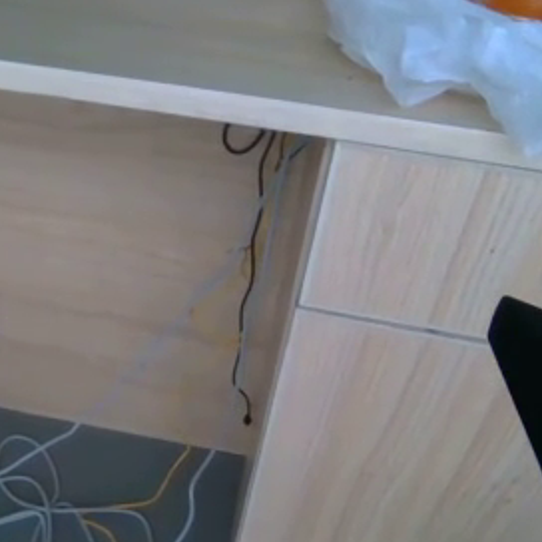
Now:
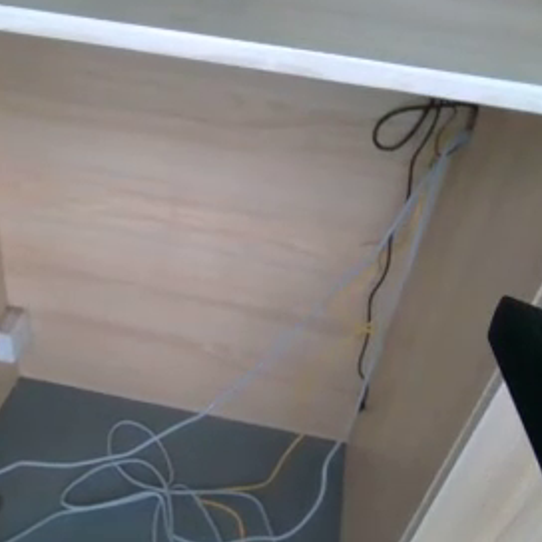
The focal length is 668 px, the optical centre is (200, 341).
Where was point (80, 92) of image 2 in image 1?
out of view
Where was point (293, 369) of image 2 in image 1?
[180, 382]
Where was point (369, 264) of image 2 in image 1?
[238, 273]
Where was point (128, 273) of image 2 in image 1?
[0, 284]
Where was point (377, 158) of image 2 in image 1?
[230, 162]
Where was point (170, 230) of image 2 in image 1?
[33, 239]
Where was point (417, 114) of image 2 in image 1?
hidden
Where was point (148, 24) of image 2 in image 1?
out of view
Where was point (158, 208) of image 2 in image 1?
[17, 216]
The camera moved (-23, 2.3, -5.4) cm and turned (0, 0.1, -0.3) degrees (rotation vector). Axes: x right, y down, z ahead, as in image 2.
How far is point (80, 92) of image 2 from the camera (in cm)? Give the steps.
Match in image 1: out of view, so can't triangulate
Estimated depth: about 103.7 cm
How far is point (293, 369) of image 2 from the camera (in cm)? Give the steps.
Match in image 1: (180, 382)
Lens distortion: small
Without the rotation = (180, 382) rotated by (0, -0.1, 0.3) degrees = (179, 382)
Shift in x = 179 - 293 = -114 px
Pixels from centre = 179 - 200 = -21 px
Depth = (focal length * move right - pixels from centre * move ahead) / shift = (668 * (-23) - (-21) * (-5.4)) / (-114) = (-15364 - 113.4) / (-114) = -15477.4 / (-114) = 135.8 cm
